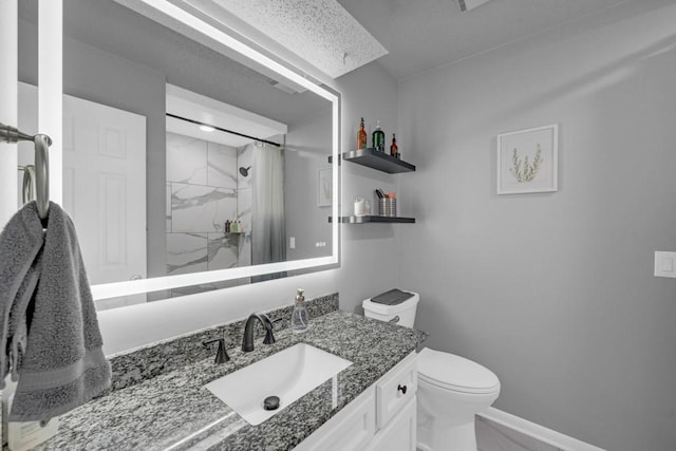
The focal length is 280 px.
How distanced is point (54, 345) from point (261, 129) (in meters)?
1.03

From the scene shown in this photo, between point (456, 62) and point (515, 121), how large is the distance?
2.04 ft

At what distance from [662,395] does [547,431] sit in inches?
23.7

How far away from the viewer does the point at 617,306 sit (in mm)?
1516

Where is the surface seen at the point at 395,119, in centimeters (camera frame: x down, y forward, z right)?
(-86, 228, 47)

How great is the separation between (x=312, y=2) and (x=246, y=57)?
1.13 feet

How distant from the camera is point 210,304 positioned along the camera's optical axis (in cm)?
107

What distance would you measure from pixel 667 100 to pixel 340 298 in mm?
1978

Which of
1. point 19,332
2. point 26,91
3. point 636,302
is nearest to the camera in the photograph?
point 19,332

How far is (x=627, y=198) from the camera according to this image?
1.49 m

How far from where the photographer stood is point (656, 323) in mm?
1426

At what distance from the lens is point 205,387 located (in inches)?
33.5

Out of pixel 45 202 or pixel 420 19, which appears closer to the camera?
pixel 45 202

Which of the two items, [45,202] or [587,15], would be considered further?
[587,15]

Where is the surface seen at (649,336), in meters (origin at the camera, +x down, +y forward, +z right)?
(0.57, 1.44, 1.60)

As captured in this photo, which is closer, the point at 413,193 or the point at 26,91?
the point at 26,91

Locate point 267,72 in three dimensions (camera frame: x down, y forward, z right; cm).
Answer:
(-71, 129, -32)

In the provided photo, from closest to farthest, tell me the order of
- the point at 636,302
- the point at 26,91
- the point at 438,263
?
the point at 26,91 < the point at 636,302 < the point at 438,263

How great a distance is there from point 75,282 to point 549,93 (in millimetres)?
2326

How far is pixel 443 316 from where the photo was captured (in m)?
2.09

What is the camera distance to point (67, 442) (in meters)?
0.62

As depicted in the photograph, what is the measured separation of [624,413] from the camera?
1494 mm

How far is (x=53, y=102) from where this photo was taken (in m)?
0.75
